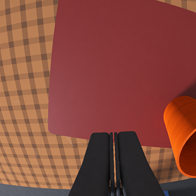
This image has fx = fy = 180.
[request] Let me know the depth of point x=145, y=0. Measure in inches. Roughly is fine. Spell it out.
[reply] Eight inches.
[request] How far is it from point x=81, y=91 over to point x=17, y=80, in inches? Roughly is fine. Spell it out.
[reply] Four inches.
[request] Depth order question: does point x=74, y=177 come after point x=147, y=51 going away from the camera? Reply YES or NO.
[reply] YES.
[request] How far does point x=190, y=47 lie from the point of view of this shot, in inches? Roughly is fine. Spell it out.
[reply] Nine inches.
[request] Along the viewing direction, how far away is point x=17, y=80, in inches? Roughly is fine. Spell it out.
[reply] Ten inches.
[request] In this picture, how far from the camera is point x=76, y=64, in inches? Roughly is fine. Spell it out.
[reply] Ten inches.
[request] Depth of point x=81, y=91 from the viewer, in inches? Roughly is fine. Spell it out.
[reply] Ten inches.
